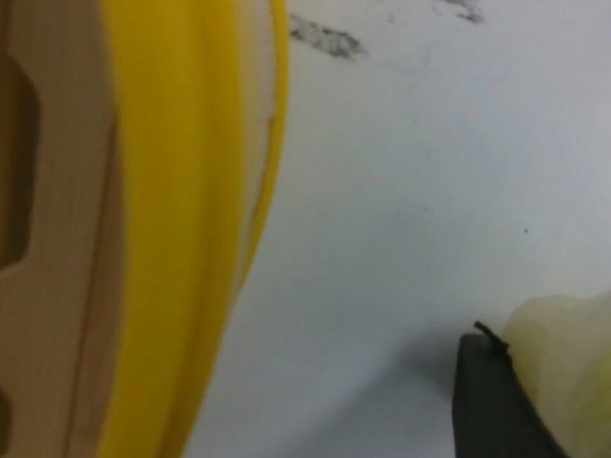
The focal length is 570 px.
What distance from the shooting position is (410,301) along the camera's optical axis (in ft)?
0.405

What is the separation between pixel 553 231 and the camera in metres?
0.119

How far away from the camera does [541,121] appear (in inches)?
4.46

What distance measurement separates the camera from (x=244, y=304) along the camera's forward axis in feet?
0.408

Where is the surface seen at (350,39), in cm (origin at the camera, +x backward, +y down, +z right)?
(-11.0, -3.6, 0.9)

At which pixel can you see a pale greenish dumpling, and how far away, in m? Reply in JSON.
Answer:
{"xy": [590, 374], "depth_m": 0.113}

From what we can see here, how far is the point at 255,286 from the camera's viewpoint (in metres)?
0.123

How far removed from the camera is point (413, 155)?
0.379ft

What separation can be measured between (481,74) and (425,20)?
0.050 ft

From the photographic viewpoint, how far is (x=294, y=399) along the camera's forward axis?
130 mm

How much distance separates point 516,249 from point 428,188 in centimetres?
2.4

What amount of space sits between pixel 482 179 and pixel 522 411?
0.051 m

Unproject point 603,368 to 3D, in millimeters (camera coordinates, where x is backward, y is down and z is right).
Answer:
(-112, 28, 60)

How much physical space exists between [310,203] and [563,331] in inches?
2.37

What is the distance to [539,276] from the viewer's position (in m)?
0.122
